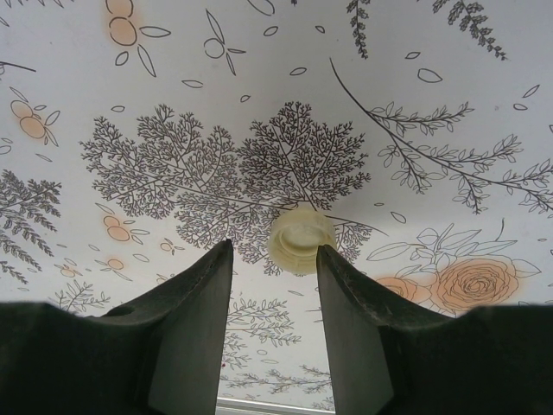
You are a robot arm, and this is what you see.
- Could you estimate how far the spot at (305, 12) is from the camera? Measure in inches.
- Close to 4.2 inches.
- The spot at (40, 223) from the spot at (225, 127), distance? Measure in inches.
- Somewhere around 4.6 inches.
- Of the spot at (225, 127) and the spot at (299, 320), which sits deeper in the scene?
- The spot at (299, 320) is deeper.
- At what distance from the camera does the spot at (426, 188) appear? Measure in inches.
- 5.4 inches or so.
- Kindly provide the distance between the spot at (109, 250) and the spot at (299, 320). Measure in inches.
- I'd say 4.4 inches.
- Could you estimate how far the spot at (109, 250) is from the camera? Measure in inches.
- I'd estimate 7.1 inches.
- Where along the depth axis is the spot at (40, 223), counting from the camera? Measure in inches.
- I'd estimate 6.8 inches.
